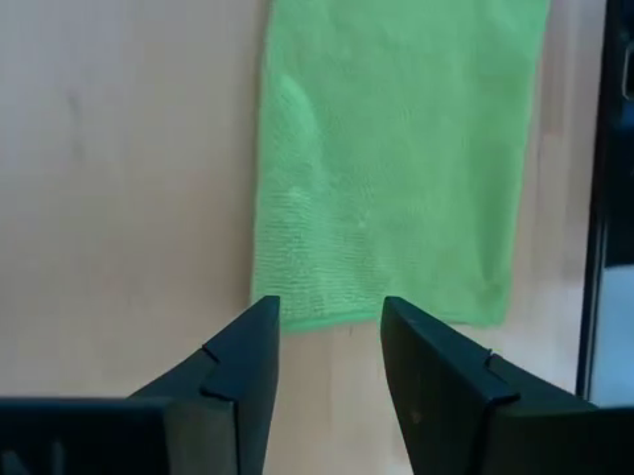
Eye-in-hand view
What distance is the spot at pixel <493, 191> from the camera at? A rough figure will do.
about 30 centimeters
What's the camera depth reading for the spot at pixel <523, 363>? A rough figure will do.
about 34 centimeters
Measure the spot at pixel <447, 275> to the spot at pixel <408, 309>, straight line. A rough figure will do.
about 19 centimeters
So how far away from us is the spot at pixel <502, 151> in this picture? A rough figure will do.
about 30 centimeters
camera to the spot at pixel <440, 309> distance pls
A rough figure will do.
about 27 centimeters
